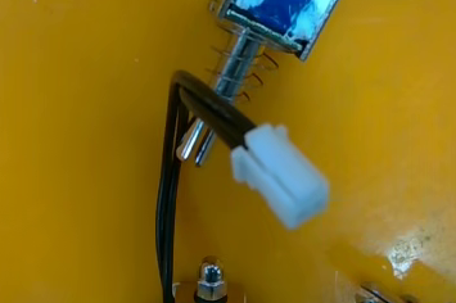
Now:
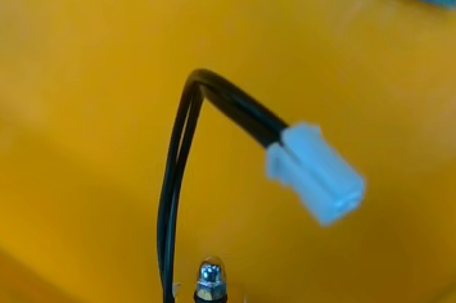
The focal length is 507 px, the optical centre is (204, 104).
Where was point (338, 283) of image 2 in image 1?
out of view
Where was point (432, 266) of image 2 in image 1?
out of view
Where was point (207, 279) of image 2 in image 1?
moved
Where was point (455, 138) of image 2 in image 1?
out of view
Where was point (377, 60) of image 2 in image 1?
out of view
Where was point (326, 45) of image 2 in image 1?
out of view
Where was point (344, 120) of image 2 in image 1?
out of view
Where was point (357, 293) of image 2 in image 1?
out of view
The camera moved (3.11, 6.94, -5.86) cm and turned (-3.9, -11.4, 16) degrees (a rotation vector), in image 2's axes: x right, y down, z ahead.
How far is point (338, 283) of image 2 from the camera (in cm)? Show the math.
In image 1: out of view, so can't triangulate
Depth by eye ≈ 19.7 cm
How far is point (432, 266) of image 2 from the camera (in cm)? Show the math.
In image 1: out of view, so can't triangulate
Depth by eye ≈ 19.1 cm
